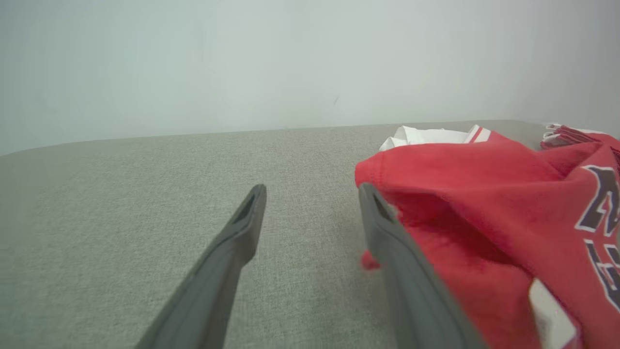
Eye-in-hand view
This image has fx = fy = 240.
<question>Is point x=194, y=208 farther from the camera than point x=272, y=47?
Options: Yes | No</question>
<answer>No</answer>
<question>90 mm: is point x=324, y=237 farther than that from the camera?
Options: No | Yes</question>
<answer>Yes</answer>
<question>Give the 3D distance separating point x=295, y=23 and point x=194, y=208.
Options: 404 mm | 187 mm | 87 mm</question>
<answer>404 mm</answer>
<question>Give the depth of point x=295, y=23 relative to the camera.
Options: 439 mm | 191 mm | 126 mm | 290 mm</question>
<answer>439 mm</answer>
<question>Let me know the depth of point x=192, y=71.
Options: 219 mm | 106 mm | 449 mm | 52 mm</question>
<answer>449 mm</answer>
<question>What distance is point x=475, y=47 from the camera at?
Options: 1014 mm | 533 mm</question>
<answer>533 mm</answer>
